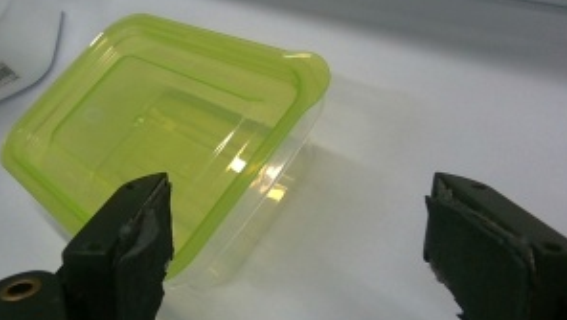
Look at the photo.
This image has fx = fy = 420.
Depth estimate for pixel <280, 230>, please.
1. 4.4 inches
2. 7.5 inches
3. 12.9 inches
2.
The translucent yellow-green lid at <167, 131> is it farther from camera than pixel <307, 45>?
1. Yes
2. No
2.
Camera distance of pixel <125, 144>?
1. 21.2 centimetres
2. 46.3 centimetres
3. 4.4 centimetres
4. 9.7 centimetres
1.
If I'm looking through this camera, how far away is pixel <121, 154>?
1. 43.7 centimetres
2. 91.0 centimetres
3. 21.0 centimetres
3.
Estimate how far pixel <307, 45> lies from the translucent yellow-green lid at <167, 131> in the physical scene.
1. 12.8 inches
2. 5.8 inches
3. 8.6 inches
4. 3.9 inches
4.
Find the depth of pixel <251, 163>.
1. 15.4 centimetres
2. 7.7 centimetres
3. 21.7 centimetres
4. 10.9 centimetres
1.
